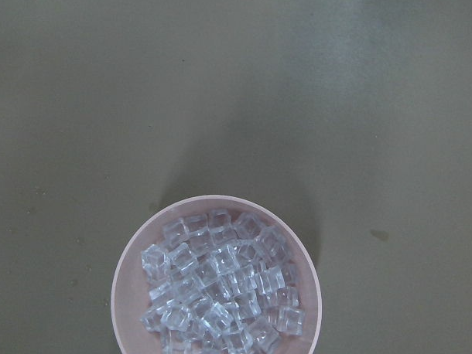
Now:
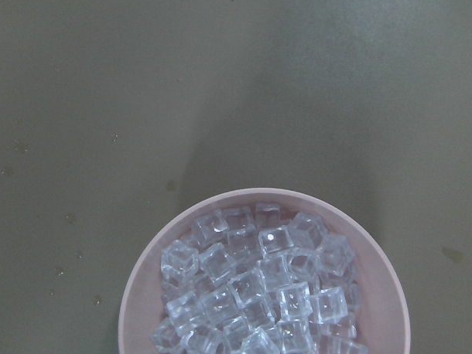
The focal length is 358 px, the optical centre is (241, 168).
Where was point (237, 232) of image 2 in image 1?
[198, 233]
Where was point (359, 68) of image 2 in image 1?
[285, 98]
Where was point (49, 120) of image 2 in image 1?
[59, 168]
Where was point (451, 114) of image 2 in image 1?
[362, 123]
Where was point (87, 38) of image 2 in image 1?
[82, 104]
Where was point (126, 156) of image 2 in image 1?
[117, 188]
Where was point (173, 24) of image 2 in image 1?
[142, 85]
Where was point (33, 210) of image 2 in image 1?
[52, 238]
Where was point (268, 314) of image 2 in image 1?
[225, 292]
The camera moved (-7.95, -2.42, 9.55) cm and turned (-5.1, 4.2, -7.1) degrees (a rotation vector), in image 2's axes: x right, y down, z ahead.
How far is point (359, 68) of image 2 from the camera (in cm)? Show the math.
In image 1: (285, 98)
Lens distortion: small
Without the rotation = (285, 98) rotated by (5.1, -4.2, 7.1) degrees = (270, 69)
Disparity in x = 270 − 359 = -89 px
Pixels from centre = 270 − 241 = 29 px
Depth = (focal length × move right − pixels from centre × move ahead) ÷ disparity = (358 × (-7.95) − 29 × 9.55) ÷ (-89) = (-2846.1 − 276.95) ÷ (-89) = -3123.05 ÷ (-89) = 35.1 cm
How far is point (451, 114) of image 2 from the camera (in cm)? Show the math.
In image 1: (362, 123)
Lens distortion: small
Without the rotation = (362, 123) rotated by (5.1, -4.2, 7.1) degrees = (341, 105)
Disparity in x = 341 − 451 = -110 px
Pixels from centre = 341 − 241 = 100 px
Depth = (focal length × move right − pixels from centre × move ahead) ÷ disparity = (358 × (-7.95) − 100 × 9.55) ÷ (-110) = (-2846.1 − 955) ÷ (-110) = -3801.1 ÷ (-110) = 34.6 cm
